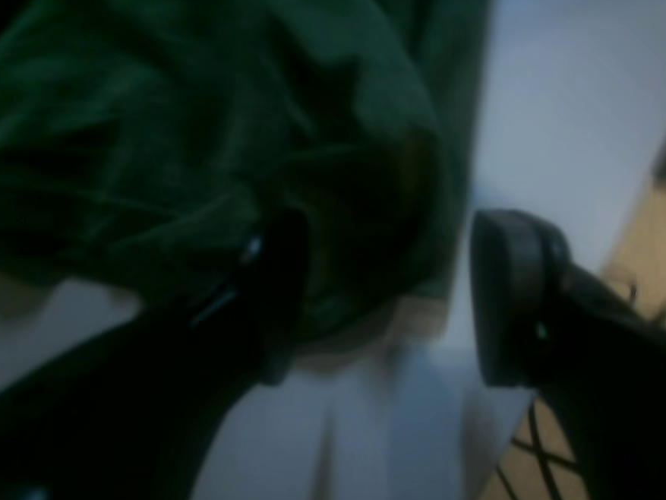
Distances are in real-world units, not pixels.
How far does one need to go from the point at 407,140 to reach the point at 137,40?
0.397 feet

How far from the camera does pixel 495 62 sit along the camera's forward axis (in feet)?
0.473

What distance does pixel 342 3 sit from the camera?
0.132 meters

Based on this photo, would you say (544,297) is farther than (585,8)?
No

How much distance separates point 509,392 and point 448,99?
0.109m

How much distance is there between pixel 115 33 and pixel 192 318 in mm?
152

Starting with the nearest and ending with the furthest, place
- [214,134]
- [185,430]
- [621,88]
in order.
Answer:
[185,430]
[621,88]
[214,134]

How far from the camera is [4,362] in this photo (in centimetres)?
19.4

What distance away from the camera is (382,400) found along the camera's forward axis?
0.153 metres

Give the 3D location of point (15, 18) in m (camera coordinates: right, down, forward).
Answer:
(-0.127, -0.094, 0.190)

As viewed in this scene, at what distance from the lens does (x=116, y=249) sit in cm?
17.4

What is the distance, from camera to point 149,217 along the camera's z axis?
17.0cm

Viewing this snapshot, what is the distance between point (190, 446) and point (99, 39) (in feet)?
0.553

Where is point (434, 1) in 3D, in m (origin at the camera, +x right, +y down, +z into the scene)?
(0.037, -0.090, 0.146)

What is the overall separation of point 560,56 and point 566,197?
0.051m

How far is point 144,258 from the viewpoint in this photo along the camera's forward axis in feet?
0.548

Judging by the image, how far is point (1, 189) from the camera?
18.4cm

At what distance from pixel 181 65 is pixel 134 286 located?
8.7cm

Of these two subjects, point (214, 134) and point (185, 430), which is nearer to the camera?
point (185, 430)

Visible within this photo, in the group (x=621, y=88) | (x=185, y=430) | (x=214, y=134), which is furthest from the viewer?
(x=214, y=134)

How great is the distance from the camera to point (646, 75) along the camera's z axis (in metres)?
0.130

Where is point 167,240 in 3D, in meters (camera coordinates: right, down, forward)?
(-0.058, -0.003, 0.160)

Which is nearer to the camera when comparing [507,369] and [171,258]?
[507,369]
